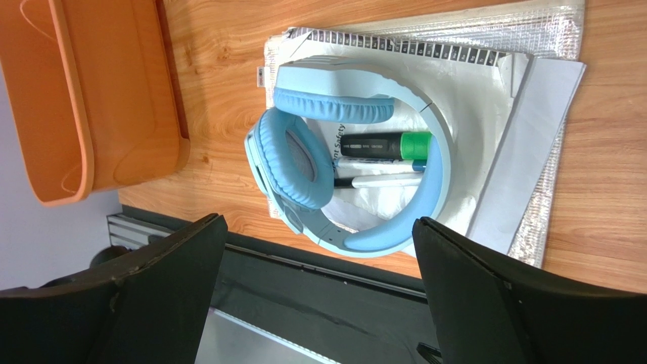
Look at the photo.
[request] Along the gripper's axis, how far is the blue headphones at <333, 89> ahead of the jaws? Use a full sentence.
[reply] The blue headphones at <333, 89> lies ahead of the gripper tips, along the gripper axis, by 14.4 centimeters.
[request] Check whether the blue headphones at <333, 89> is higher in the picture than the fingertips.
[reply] Yes.
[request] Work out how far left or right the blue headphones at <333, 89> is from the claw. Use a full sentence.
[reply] The sideways correction needed to align the end effector with the blue headphones at <333, 89> is 1.2 centimeters right.
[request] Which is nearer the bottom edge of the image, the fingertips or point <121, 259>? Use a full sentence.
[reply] Point <121, 259> is closer to the bottom edge than the fingertips.
